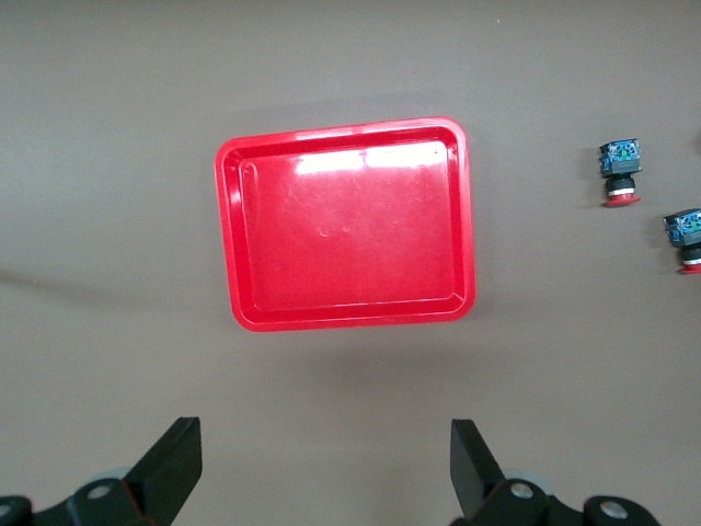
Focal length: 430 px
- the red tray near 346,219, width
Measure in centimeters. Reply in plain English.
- Measured across, the red tray near 346,219 comes to 32.9 centimeters.
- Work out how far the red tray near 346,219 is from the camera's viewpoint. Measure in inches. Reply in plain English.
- The red tray near 346,219 has a depth from the camera of 23.1 inches.
